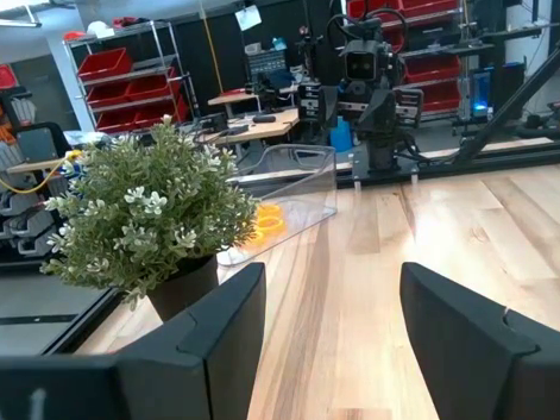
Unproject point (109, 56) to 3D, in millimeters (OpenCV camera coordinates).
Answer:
(-1934, -1750, 4494)

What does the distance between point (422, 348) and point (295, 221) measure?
55.9 centimetres

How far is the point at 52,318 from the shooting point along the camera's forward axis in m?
2.24

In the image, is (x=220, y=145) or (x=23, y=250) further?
(x=23, y=250)

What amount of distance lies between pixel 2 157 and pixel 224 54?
8.501ft

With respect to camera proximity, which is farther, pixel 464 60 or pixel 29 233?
pixel 464 60

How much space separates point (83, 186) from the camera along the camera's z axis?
1.121 ft

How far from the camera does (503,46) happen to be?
10.562 feet

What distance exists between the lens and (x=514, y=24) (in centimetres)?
329.7

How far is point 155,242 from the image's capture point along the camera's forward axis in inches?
13.02

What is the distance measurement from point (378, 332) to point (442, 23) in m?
4.06

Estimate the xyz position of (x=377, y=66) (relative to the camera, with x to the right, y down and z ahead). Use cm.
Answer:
(13.9, -20.4, 54.1)

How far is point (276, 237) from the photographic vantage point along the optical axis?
608 mm

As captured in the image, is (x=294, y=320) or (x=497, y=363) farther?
(x=294, y=320)

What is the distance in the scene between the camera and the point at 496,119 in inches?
26.66

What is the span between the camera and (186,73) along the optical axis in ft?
14.74

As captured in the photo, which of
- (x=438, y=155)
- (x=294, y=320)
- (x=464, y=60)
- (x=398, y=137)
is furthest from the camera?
(x=464, y=60)

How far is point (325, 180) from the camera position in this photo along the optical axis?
71.0cm

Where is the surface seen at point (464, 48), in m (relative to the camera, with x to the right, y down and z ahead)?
(1.691, -1.484, 3.439)

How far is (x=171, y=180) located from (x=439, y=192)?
48.3 cm

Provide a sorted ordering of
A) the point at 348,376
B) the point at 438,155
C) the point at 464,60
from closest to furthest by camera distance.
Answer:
the point at 348,376, the point at 438,155, the point at 464,60

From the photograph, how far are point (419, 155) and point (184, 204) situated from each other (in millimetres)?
542

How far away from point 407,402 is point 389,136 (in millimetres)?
522
